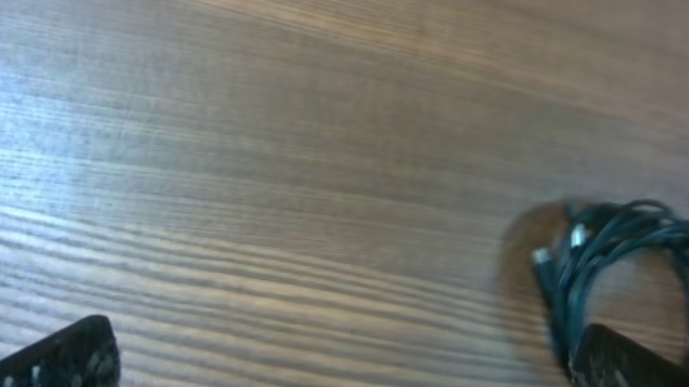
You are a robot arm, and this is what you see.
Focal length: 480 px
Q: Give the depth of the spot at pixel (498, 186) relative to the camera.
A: 276 mm
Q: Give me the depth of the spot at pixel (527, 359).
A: 263 mm
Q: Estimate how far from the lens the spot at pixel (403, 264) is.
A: 256 mm
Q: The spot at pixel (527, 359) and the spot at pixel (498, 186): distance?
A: 97 mm
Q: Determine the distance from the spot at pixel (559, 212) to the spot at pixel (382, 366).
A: 136 mm
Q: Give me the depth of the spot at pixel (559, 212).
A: 282 mm
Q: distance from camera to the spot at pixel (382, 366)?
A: 245 mm
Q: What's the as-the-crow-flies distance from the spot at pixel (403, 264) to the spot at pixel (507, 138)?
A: 99 mm
